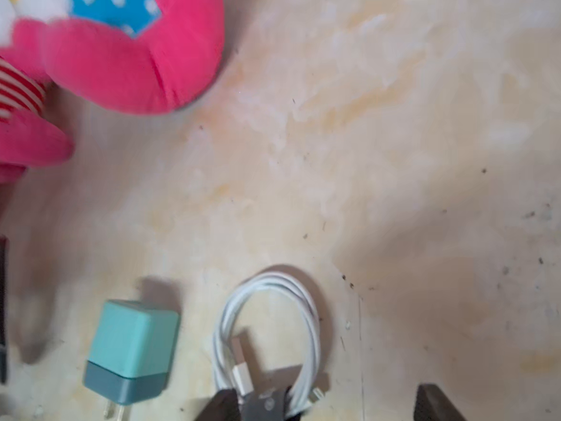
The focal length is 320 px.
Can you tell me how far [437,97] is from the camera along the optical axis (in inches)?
5.87

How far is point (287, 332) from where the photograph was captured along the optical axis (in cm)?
16.2

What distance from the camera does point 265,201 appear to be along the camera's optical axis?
189 mm

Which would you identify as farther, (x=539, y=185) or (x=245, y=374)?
(x=245, y=374)

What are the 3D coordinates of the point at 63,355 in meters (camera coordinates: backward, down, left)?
(-0.256, 0.102, 0.159)

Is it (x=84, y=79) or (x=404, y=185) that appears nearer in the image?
(x=404, y=185)

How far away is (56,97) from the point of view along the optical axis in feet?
1.173

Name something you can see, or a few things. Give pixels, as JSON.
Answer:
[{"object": "coiled white cable", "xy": [274, 318]}, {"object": "dark tie", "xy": [268, 412]}]

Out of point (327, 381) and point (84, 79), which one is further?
point (84, 79)

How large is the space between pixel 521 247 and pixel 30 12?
32.0 centimetres

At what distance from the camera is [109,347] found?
7.48 inches

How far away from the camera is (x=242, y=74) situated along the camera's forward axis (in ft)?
0.735

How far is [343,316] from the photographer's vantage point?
5.84 inches

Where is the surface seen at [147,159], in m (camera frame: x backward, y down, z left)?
(-0.258, -0.034, 0.096)

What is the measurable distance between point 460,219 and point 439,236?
0.037 ft

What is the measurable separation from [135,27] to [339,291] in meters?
0.175

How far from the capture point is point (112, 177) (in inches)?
10.87

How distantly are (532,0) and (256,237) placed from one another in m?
0.171
